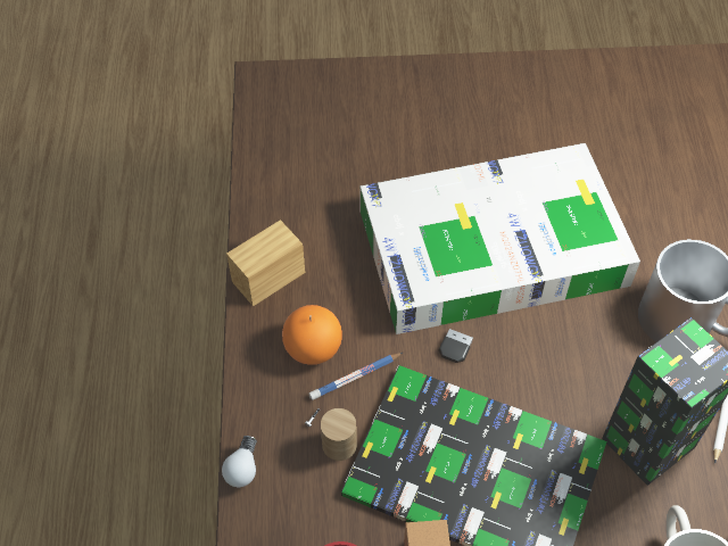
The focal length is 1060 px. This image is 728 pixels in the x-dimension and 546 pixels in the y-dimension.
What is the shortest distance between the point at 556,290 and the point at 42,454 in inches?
49.89

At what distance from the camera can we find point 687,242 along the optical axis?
4.012 ft

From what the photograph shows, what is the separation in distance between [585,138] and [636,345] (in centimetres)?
32.1

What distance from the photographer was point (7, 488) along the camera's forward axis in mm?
2078

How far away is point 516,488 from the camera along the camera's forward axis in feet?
3.77

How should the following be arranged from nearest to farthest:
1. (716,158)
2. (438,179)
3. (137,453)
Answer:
(438,179), (716,158), (137,453)

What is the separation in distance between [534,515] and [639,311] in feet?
0.97

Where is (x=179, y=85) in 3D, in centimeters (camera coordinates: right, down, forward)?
(-46.9, -47.5, 267.7)

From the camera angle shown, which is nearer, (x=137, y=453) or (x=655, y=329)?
(x=655, y=329)

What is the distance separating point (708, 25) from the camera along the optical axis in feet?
9.13

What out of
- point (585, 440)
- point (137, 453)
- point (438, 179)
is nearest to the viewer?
point (585, 440)

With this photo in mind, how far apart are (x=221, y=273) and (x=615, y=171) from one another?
1161 millimetres

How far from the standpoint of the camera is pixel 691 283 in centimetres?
128.4

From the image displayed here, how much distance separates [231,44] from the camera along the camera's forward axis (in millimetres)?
2756

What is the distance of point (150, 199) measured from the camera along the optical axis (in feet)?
8.12

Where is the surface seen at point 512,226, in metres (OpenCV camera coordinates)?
(0.179, -0.056, 1.290)

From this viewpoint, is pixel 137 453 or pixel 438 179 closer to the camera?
pixel 438 179

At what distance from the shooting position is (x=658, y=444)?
3.596ft

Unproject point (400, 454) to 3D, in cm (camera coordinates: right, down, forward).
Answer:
(4.1, 20.0, 117.2)

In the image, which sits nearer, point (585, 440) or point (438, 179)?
point (585, 440)

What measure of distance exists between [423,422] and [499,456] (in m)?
0.09

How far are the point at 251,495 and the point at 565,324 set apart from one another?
1.392ft

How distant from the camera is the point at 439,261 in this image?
1.26 meters
